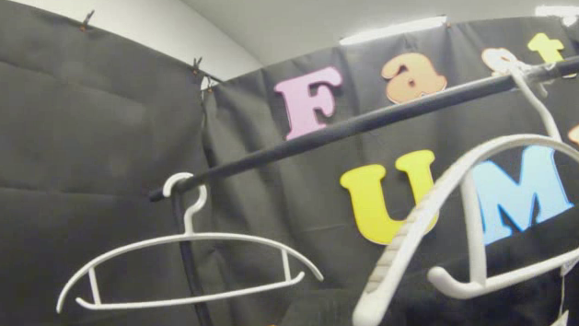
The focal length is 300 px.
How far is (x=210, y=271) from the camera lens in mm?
1040

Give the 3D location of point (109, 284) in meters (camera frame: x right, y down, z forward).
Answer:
(-0.531, 0.396, 0.677)

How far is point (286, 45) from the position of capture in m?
3.03

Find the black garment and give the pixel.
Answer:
[510, 320]

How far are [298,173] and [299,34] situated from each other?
7.584 ft

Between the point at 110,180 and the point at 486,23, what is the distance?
5.479 feet

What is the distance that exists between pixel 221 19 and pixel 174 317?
2.82 meters

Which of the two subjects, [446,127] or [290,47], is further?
[290,47]

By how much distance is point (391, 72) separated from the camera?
48.55 inches

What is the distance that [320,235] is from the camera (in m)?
1.08

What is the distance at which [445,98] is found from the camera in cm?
26.5

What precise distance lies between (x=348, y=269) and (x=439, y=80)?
0.97 m

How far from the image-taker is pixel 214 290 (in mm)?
1004

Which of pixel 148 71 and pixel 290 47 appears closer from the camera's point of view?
pixel 148 71

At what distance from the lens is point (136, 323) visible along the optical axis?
68.2cm

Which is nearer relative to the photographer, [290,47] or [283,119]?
[283,119]

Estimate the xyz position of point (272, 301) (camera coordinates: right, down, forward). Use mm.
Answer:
(-63, 592, 997)

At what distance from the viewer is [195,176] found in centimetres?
41.5
